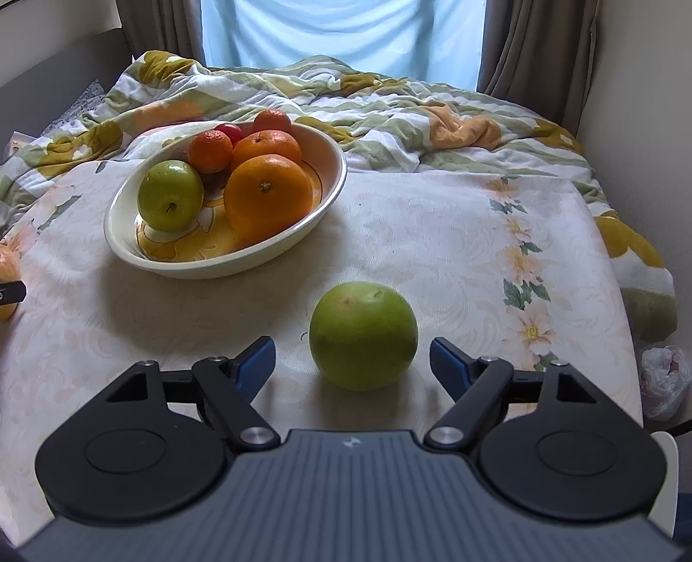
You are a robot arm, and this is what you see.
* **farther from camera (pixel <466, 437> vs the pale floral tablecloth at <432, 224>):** pale floral tablecloth at <432, 224>
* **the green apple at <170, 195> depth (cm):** 19
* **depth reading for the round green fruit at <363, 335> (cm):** 13
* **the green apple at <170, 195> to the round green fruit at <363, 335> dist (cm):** 16
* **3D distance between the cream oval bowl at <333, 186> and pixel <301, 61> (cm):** 117
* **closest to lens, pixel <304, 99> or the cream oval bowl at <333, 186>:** cream oval bowl at <333, 186>
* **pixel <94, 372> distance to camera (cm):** 15
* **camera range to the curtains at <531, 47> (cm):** 86
